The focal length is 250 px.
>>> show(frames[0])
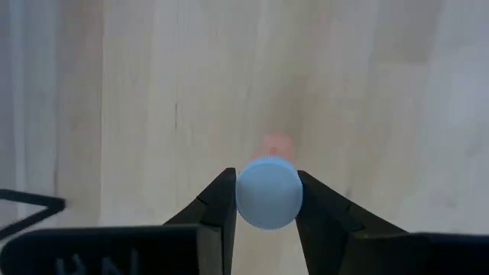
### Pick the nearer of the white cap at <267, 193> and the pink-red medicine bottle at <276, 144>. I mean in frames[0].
The white cap.

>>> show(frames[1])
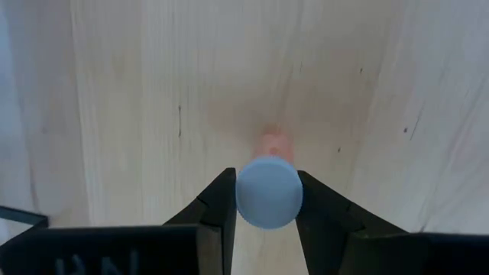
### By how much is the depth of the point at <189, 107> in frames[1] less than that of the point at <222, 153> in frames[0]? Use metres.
0.072 meters.

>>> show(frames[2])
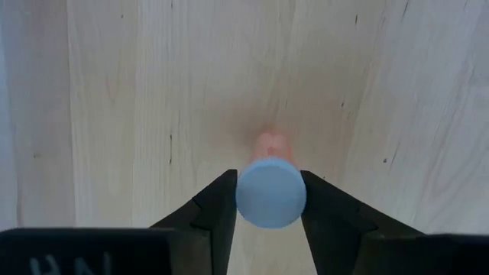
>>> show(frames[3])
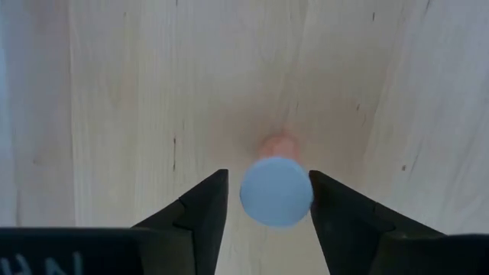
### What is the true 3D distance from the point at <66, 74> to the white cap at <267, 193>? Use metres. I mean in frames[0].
0.244 meters.

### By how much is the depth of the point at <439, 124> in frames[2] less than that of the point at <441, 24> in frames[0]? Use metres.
0.051 meters.

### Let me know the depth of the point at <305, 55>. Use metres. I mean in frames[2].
0.142 meters.

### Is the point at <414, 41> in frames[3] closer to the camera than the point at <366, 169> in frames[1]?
Yes.

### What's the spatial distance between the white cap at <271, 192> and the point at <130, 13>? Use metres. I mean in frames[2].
0.139 meters.

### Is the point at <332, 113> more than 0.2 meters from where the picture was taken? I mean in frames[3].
No.

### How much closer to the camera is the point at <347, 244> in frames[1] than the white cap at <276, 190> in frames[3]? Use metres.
0.033 meters.

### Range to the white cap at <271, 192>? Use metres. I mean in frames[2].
0.092 meters.

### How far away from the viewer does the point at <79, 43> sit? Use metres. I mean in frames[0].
0.228 meters.

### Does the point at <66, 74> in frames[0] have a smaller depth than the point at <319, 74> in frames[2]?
No.

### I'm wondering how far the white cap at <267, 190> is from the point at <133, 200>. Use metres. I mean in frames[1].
0.138 meters.

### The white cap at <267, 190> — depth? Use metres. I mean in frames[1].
0.090 meters.

